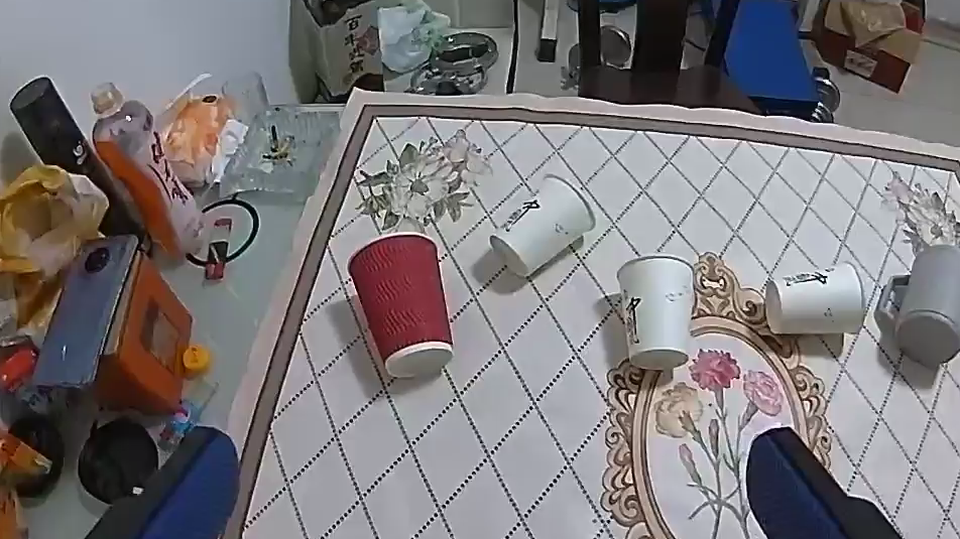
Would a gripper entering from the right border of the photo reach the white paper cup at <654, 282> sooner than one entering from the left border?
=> yes
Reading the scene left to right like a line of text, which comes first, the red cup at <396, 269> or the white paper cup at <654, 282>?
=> the red cup
